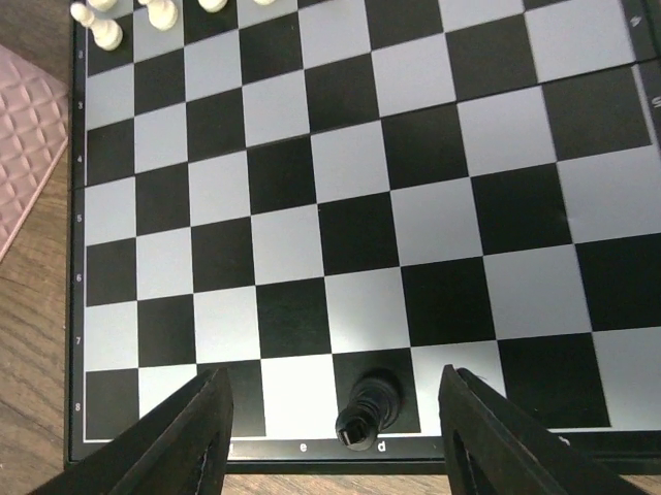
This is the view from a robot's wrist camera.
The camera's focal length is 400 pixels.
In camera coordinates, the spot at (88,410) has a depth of 19.2 cm.
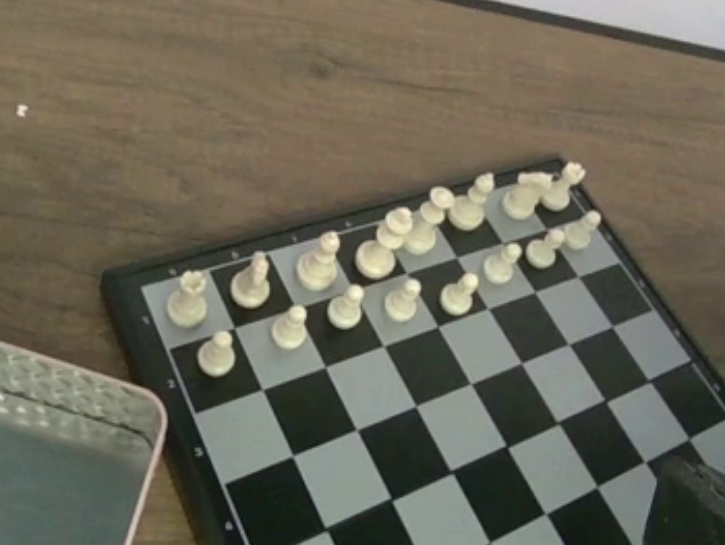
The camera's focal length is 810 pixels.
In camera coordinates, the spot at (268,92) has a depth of 47.2 cm.
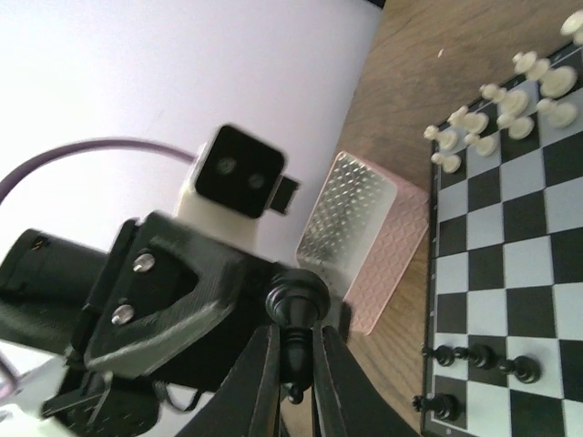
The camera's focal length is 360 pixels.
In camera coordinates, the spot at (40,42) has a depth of 54.7 cm.
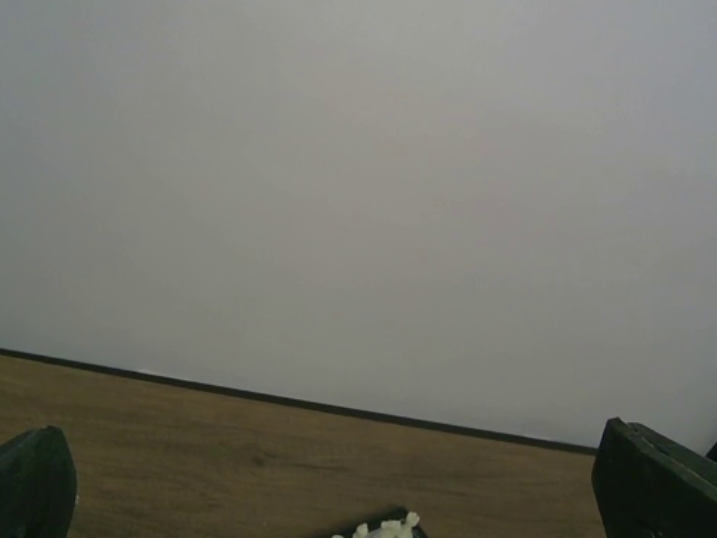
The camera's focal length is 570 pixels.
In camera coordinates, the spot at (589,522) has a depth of 69.0 cm.
